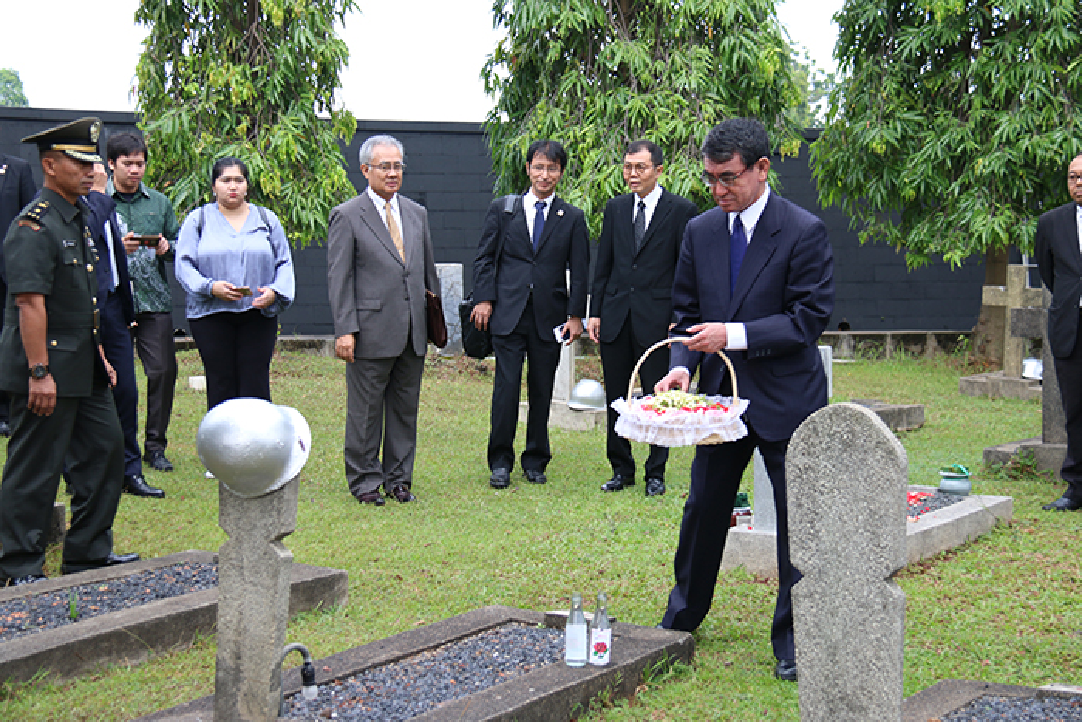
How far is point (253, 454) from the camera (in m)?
2.852
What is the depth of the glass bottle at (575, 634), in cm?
342.0
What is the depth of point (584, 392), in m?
9.617
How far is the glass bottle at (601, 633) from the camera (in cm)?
341.8
